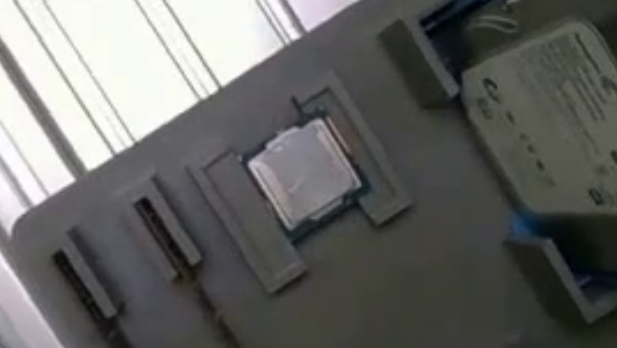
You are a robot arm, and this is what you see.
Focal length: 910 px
The processor chip seen at 302,171 width?
A: 3.3 cm B: 5.7 cm C: 9.7 cm
A
Give me the depth of the processor chip seen at 302,171.
A: 33.6 cm B: 20.8 cm
A
